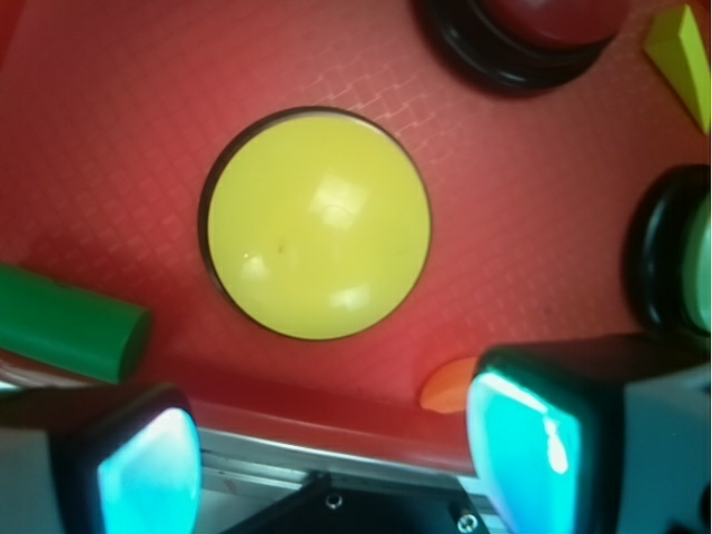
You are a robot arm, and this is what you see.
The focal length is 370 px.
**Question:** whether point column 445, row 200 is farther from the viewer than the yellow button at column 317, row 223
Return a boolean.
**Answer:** True

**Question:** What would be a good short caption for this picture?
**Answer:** Gripper above a yellow dome button

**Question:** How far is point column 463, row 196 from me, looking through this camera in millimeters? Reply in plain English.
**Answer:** That's 154 millimeters.

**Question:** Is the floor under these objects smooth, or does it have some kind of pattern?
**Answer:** It has a fine, woven-looking texture of small raised marks.

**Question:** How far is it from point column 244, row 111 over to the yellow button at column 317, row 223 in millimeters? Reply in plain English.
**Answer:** About 61 millimeters apart.

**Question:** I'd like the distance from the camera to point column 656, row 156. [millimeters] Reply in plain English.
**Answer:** It's roughly 164 millimeters from the lens.

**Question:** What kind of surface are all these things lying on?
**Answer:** A red textured surface

